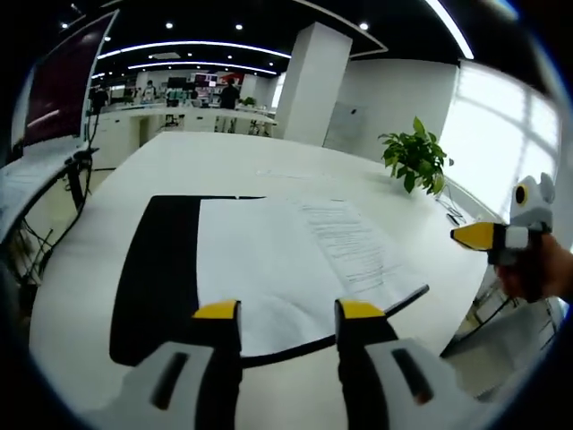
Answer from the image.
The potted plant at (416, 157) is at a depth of 27 inches.
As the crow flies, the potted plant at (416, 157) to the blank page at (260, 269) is 33 inches.
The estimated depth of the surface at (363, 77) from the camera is 111 inches.
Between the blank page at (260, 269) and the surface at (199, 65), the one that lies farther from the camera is the surface at (199, 65).
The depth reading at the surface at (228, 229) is 12 inches.
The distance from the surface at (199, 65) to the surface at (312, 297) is 312 inches.
